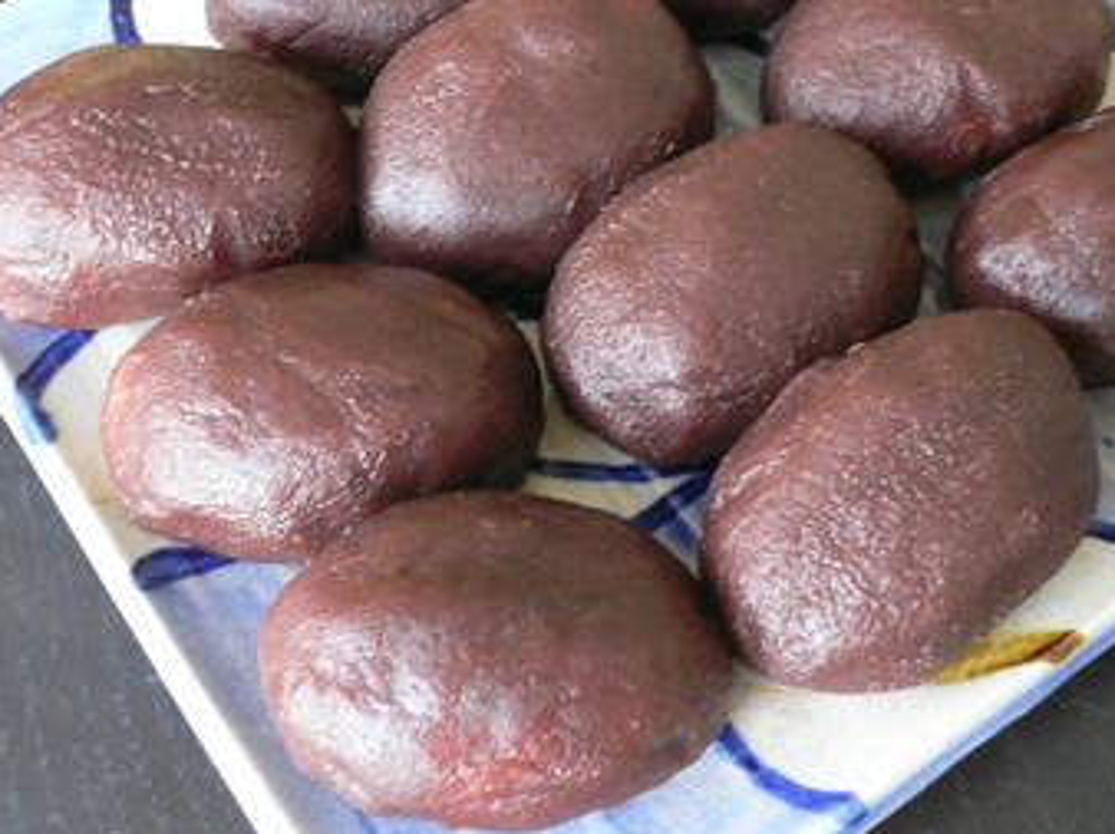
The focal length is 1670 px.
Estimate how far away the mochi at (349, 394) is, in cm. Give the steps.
Edge pixels: (110, 480), (518, 330)
True span ≈ 6.8 cm
Apparent span = √((518 − 110)² + (480 − 330)²) = 435 px
Depth = focal length × true span ÷ apparent span = 1670 × 6.8 ÷ 435 = 26.1 cm
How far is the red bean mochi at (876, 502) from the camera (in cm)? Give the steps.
Edge pixels: (707, 500), (1099, 500)
True span ≈ 6.0 cm
Apparent span = 1099 − 707 = 392 px
Depth = focal length × true span ÷ apparent span = 1670 × 6.0 ÷ 392 = 25.6 cm
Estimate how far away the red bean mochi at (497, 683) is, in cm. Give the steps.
Edge pixels: (259, 662), (732, 662)
True span ≈ 6.8 cm
Apparent span = 732 − 259 = 473 px
Depth = focal length × true span ÷ apparent span = 1670 × 6.8 ÷ 473 = 24.0 cm
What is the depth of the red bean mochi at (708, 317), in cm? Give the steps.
Edge pixels: (566, 404), (886, 171)
True span ≈ 6.4 cm
Apparent span = √((886 − 566)² + (404 − 171)²) = 396 px
Depth = focal length × true span ÷ apparent span = 1670 × 6.4 ÷ 396 = 27.0 cm
